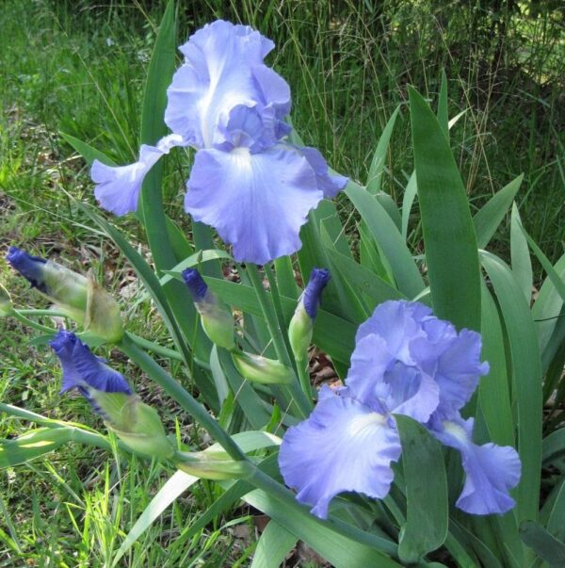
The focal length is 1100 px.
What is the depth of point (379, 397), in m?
0.560
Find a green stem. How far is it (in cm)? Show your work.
Pixel: (278, 338)
Endpoints: (250, 263), (306, 415)
Apparent span = sqrt((306 - 250)^2 + (415 - 263)^2) = 162 px
Real span ≈ 9.3 cm
Distance from the camera = focal length * real span / apparent span = 1100 * 9.3 / 162 = 63.1 cm
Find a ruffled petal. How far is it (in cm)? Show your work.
Pixel: (253, 199)
Endpoints: (188, 180), (306, 215)
Apparent span = sqrt((306 - 188)^2 + (215 - 180)^2) = 123 px
Real span ≈ 6.1 cm
Distance from the camera = focal length * real span / apparent span = 1100 * 6.1 / 123 = 54.6 cm
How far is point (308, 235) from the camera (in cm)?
74.4
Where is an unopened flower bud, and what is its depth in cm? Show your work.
Pixel: (110, 397)
Endpoints: (54, 337), (168, 457)
Apparent span = sqrt((168 - 54)^2 + (457 - 337)^2) = 166 px
Real span ≈ 8.1 cm
Distance from the camera = focal length * real span / apparent span = 1100 * 8.1 / 166 = 53.7 cm
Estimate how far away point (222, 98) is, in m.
0.604
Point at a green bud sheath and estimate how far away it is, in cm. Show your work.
Pixel: (134, 423)
Endpoints: (91, 389), (171, 456)
Apparent span = sqrt((171 - 91)^2 + (456 - 389)^2) = 104 px
Real span ≈ 5.2 cm
Distance from the camera = focal length * real span / apparent span = 1100 * 5.2 / 104 = 55.0 cm
